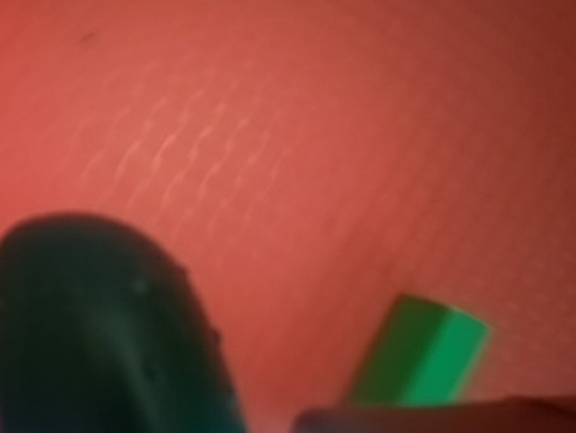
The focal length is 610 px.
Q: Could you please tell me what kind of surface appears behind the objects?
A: It is a reddish surface that fills most of the background.
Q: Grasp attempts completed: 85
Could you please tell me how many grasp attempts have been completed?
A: 85 grasp attempts
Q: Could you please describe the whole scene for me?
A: This is a blurry close-up of a reddish surface with a faint wavy sheen. A dark green, rounded object with small bumps is at the lower left, and a brighter green block-like object is at the lower right. Part of a dark reddish shape shows along the bottom edge.
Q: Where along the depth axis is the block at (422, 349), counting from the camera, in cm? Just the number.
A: 18.4
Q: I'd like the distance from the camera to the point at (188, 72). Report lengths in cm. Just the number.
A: 17.5
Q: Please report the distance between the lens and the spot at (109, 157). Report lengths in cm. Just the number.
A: 16.8
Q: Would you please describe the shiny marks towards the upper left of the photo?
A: Faint, wavy light lines
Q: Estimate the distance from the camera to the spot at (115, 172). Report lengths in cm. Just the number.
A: 16.8
